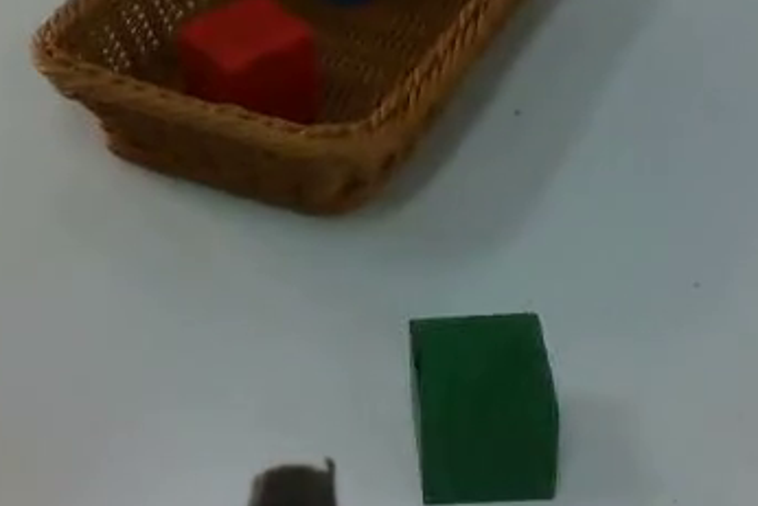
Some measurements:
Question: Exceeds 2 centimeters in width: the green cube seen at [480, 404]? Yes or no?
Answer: Yes.

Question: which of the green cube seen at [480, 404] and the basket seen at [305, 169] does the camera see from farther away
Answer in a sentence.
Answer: Comparing how far the green cube seen at [480, 404] and the basket seen at [305, 169] are from the camera, the farther is the basket.

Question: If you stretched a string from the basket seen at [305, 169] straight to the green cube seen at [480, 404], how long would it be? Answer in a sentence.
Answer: The Euclidean distance from the basket seen at [305, 169] to the green cube seen at [480, 404] measures 6.3 inches.

